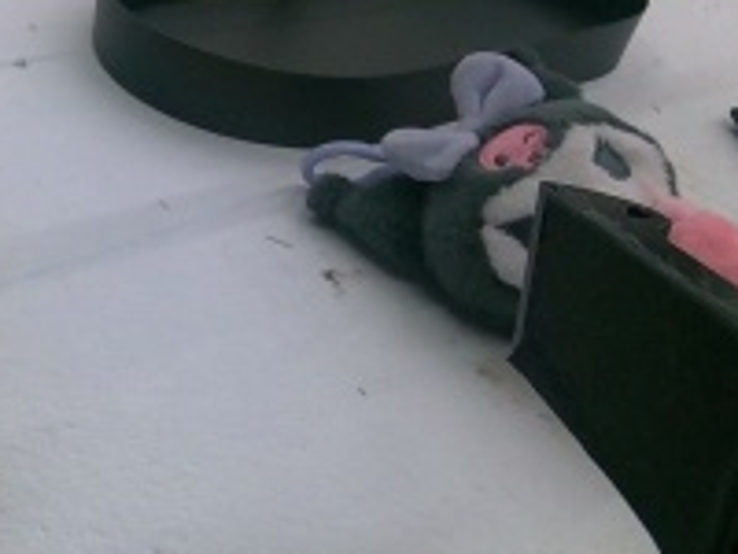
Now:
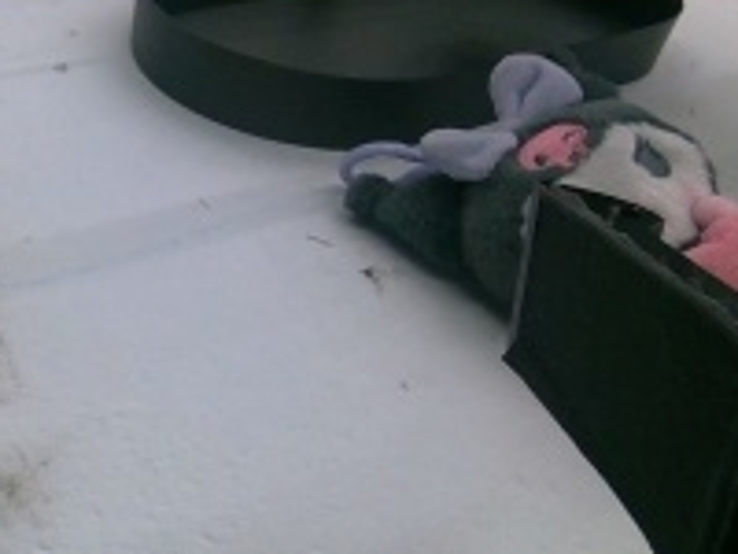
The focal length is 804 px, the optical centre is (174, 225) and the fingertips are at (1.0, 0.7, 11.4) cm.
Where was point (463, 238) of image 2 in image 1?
[423, 239]
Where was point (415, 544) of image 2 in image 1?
out of view
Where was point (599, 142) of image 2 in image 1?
[559, 142]
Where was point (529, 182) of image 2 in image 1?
[491, 183]
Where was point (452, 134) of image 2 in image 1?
[413, 134]
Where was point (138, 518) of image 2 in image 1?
[86, 534]
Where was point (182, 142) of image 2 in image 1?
[142, 141]
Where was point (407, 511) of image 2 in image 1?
[363, 522]
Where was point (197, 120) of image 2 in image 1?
[158, 117]
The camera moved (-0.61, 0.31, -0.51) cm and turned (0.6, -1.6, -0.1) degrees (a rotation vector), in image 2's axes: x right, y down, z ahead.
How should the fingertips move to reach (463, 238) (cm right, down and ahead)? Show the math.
Match in image 1: (423, 239)
Lens distortion: small
Corrected for the turn = (423, 239) rotated by (-0.6, 1.6, 0.1) degrees = (448, 248)
Disparity in x = 448 - 463 = -15 px
Pixels from centre = 448 - 174 = 274 px
Depth = (focal length × move right - pixels from centre × move ahead) / disparity = (804 × (-0.61) - 274 × (-0.51)) / (-15) = (-490.44 - (-139.74)) / (-15) = -350.7 / (-15) = 23.4 cm
Right of the camera = (x - centre x) × depth / focal length = (463 - 174) × 23.4 / 804 = 8.4 cm
Down from the camera = (y - centre y) × depth / focal length = (238 - 225) × 23.4 / 804 = 0.4 cm
Offset = (right, down, depth) - fingertips = (8.4, 0.4, 23.4) - (1.0, 0.7, 11.4) = (7.4, -0.3, 12.0) cm
Is that point where the fingertips would close? no
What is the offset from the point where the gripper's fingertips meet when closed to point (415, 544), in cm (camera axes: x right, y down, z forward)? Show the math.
Match in image 1: out of view, so can't triangulate
Depth by eye ≈ 17.1 cm
Right of the camera = (x - centre x) × depth / focal length = (415 - 174) × 17.1 / 804 = 5.1 cm
Down from the camera = (y - centre y) × depth / focal length = (544 - 225) × 17.1 / 804 = 6.8 cm
Offset = (right, down, depth) - fingertips = (5.1, 6.8, 17.1) - (1.0, 0.7, 11.4) = (4.1, 6.1, 5.7) cm
Is that point where the fingertips would close? no
